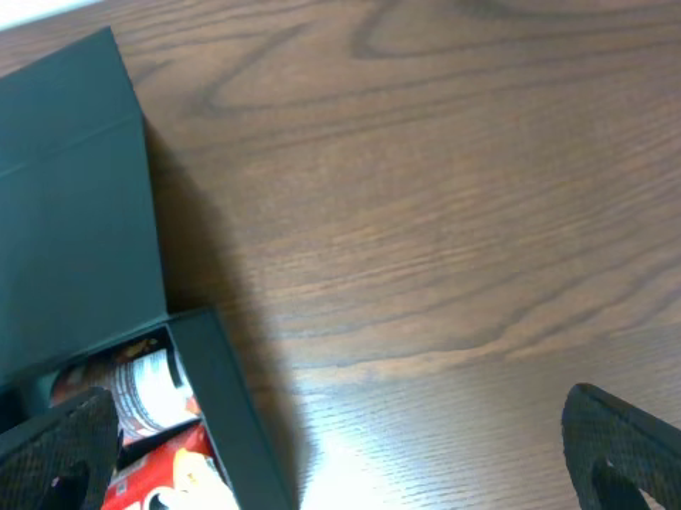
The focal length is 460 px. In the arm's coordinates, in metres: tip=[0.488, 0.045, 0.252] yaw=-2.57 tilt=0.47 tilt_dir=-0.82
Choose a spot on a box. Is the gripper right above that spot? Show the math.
Box: pixel (43, 285)
Going straight down, the gripper lands at: (366, 311)
Offset right in the image ≈ -0.224 m
Offset up in the image ≈ 0.020 m
Image right, in the arm's axes = (cos(yaw), sin(yaw)) = (cos(-2.57), sin(-2.57)) = (-0.841, -0.541)
Image up, in the arm's axes = (-sin(yaw), cos(yaw)) = (0.541, -0.841)
Move = offset right × image right + offset up × image up = -0.224 × (-0.841, -0.541) + 0.020 × (0.541, -0.841) = (0.199, 0.104) m
New position = tip + move = (0.488, 0.045) + (0.199, 0.104) = (0.687, 0.149) m
Distance to move = √(0.199² + 0.104²) = 0.225 m
Lined up (within 0.02 m)? 0.225 ≥ 0.02, so no
